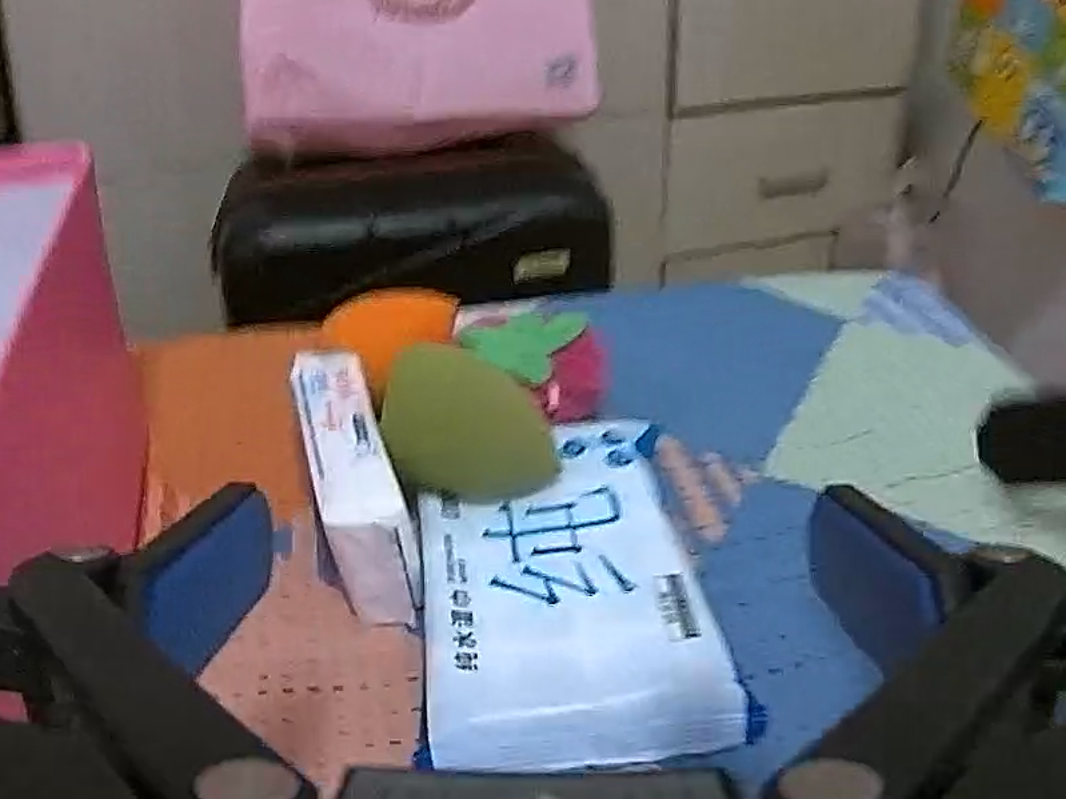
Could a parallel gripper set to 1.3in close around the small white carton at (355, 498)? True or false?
true
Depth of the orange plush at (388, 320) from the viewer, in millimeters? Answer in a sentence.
In this image, the depth of the orange plush at (388, 320) is roughly 347mm.
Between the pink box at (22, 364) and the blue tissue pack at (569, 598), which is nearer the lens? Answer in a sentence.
Of the two, the blue tissue pack at (569, 598) and the pink box at (22, 364), the one nearest the camera is the pink box.
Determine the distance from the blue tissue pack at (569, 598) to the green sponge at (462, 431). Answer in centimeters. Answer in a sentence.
The straight-line distance between the blue tissue pack at (569, 598) and the green sponge at (462, 431) is 5.7cm.
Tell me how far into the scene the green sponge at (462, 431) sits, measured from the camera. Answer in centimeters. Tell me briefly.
The green sponge at (462, 431) is at a depth of 28.0cm.
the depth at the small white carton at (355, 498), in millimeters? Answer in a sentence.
The small white carton at (355, 498) has a depth from the camera of 254mm.
